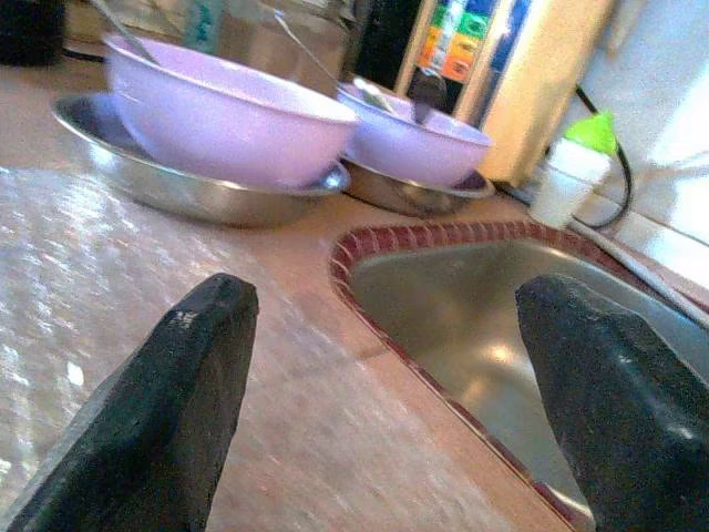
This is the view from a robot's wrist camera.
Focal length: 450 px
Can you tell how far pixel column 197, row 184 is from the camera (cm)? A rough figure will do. 20 cm.
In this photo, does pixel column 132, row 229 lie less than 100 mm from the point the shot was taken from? No.
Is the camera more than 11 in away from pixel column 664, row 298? Yes.
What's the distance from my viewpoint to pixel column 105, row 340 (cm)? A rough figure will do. 14 cm.
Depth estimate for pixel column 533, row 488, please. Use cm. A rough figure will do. 14 cm.
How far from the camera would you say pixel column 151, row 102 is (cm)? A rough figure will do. 21 cm.
